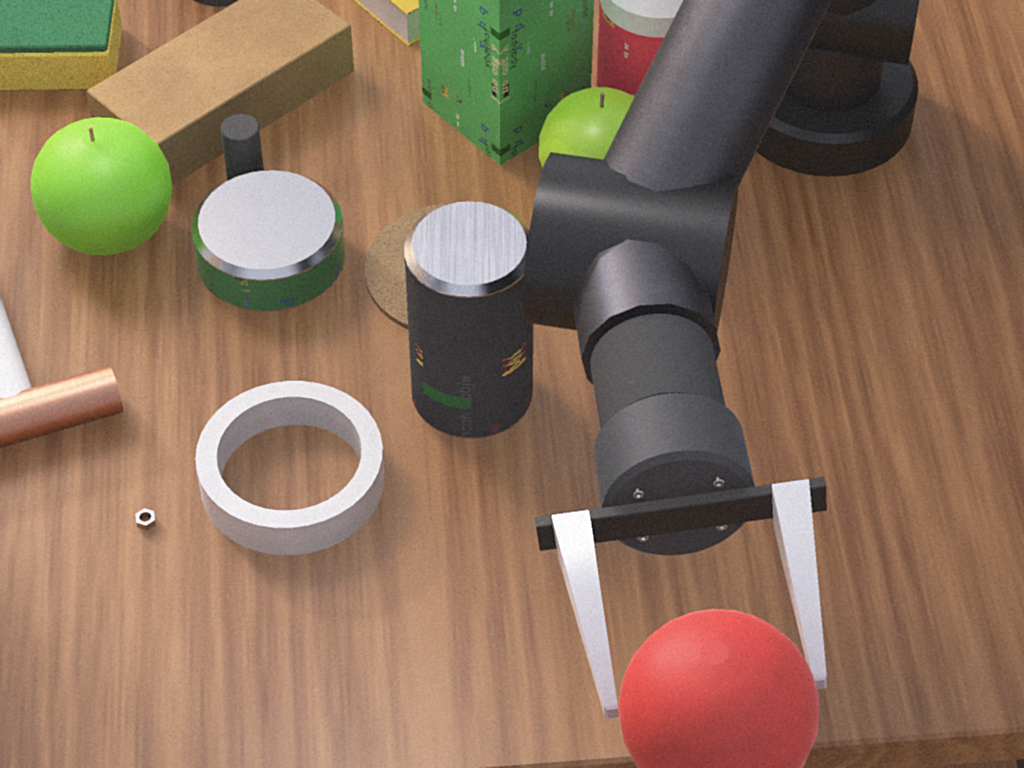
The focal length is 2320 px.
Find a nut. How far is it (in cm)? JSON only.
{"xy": [143, 515], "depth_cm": 121.3}
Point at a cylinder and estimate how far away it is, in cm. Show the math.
Location: (241, 145)
Endpoints: (237, 114), (245, 173)
Span in the image = sqrt((245 - 237)^2 + (173 - 114)^2) = 60 px
Real span: about 3.5 cm
Distance = focal length * real span / span in the image = 2320 * 3.5 / 60 = 135.3 cm
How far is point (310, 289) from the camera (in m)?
1.300
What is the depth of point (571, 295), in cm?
107.1
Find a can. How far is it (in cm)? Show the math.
Location: (269, 241)
Endpoints: (193, 241), (344, 241)
Span in the image = 344 - 193 = 151 px
Real span: about 8.4 cm
Distance = focal length * real span / span in the image = 2320 * 8.4 / 151 = 129.1 cm
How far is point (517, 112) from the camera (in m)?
1.360
